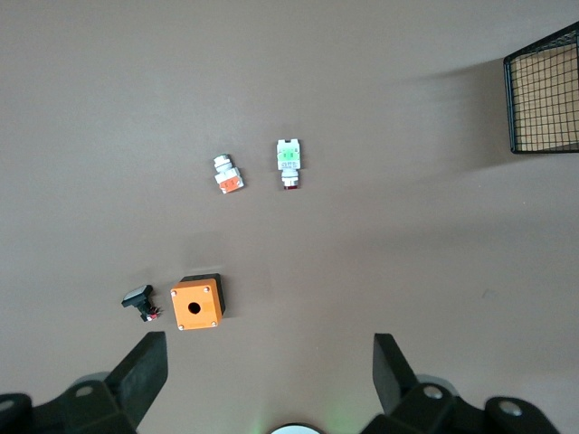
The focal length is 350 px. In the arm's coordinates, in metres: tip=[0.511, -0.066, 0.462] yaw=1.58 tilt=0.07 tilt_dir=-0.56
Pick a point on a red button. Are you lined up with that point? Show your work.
Red button: at (289, 161)
Spot straight below the gripper: (297, 216)
Offset right in the picture ≈ -0.009 m
Offset up in the picture ≈ 0.096 m
Picture right, in the arm's axes = (cos(yaw), sin(yaw)) = (cos(1.58), sin(1.58)) = (-0.009, 1.000)
Picture up, in the arm's axes = (-sin(yaw), cos(yaw)) = (-1.000, -0.009)
Move = offset right × picture right + offset up × picture up = -0.009 × (-0.009, 1.000) + 0.096 × (-1.000, -0.009) = (-0.096, -0.010) m
Target = tip + move = (0.511, -0.066) + (-0.096, -0.010) = (0.415, -0.076) m
Distance to move = √((-0.096)² + (-0.010)²) = 0.097 m
Lined up (within 0.02 m)? 0.097 ≥ 0.02, so no
